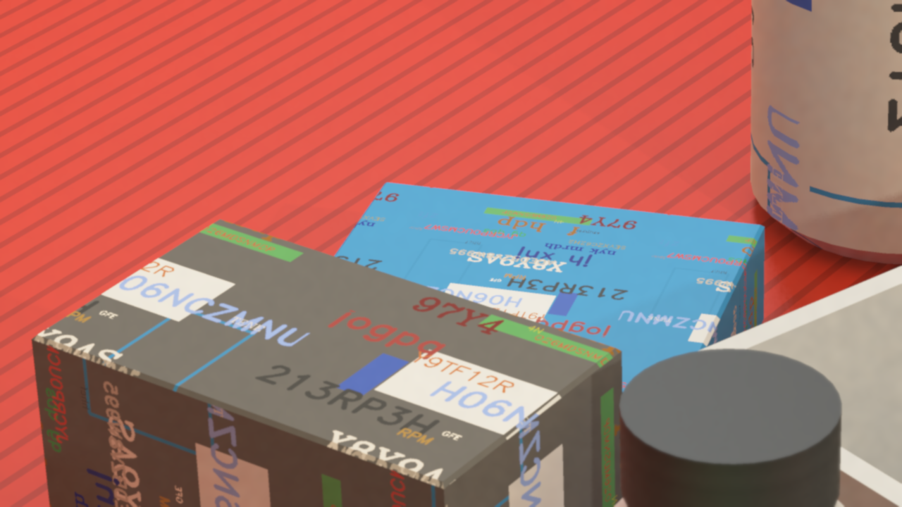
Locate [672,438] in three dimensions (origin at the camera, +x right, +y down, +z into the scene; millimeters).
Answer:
(30, 25, 458)

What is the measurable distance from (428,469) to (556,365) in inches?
1.62

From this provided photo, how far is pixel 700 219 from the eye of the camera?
2.488ft

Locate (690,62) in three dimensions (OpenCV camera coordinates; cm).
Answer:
(6.2, -4.9, 88.6)

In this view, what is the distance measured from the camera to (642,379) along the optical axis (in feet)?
1.55

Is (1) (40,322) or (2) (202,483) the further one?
(1) (40,322)

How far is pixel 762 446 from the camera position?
1.496 ft

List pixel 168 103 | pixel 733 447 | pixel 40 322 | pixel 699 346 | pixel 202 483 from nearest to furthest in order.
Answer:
pixel 733 447 < pixel 202 483 < pixel 699 346 < pixel 40 322 < pixel 168 103

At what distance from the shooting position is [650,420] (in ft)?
1.52

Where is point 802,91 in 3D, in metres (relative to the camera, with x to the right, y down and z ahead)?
(0.079, -0.036, 0.773)

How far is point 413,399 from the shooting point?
621 mm

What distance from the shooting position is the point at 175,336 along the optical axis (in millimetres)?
645

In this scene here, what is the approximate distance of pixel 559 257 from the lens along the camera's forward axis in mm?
745

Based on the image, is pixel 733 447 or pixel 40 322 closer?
pixel 733 447

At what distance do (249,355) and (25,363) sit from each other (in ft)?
0.45

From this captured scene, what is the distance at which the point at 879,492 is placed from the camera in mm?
568

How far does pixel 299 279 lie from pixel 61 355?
0.162 ft

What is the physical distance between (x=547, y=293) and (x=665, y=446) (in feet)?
0.90

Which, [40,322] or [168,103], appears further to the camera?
[168,103]

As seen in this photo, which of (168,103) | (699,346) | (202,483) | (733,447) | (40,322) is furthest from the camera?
(168,103)

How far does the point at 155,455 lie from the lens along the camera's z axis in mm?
640

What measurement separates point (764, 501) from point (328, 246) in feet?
1.18

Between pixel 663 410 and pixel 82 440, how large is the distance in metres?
0.21
